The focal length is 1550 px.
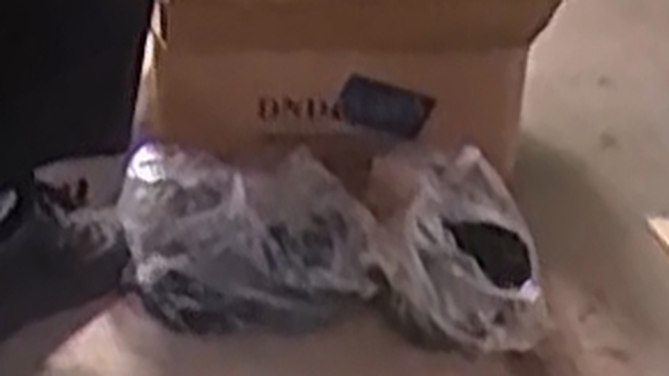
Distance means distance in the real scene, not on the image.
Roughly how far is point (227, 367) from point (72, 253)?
0.493ft

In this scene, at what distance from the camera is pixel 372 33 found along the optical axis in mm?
1288

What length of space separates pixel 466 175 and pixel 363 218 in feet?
0.297

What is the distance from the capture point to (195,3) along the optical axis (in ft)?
3.868

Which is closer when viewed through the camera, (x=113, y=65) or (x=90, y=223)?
(x=113, y=65)

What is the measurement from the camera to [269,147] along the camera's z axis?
51.37 inches

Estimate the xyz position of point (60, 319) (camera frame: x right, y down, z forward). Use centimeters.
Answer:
(-20.6, 9.9, 115.1)

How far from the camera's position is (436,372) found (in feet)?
3.825

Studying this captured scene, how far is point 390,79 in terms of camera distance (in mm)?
1329

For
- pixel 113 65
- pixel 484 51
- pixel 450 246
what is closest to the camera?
pixel 113 65

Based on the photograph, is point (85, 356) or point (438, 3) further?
point (438, 3)

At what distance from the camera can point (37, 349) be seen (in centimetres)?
113.0

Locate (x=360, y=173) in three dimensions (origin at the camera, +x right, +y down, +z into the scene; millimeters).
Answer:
(22, -13, 1329)

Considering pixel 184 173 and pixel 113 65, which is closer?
pixel 113 65

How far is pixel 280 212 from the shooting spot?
125.0 centimetres

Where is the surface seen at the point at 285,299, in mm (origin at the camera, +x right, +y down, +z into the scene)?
(-37, 84, 1174)

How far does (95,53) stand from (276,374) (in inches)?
11.00

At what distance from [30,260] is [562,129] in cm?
54.4

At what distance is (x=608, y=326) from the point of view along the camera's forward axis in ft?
4.001

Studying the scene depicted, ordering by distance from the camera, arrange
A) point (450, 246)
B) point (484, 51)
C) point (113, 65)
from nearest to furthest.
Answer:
point (113, 65)
point (450, 246)
point (484, 51)

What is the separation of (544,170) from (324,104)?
0.205m

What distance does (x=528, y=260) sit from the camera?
1231 millimetres

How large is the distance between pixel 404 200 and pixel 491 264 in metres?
0.084
